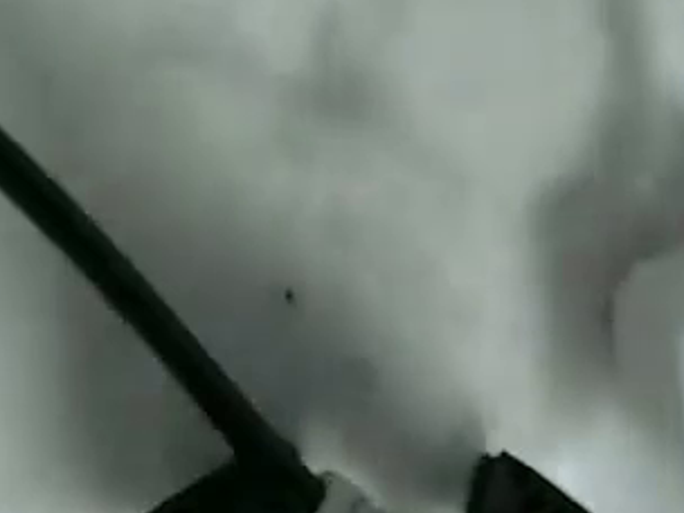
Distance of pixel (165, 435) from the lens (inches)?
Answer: 4.1
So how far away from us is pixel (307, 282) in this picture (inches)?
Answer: 3.9
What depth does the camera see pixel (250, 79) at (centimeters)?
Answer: 9.3
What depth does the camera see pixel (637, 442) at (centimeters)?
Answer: 11.7
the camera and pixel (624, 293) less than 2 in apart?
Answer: no
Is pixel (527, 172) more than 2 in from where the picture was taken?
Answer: yes
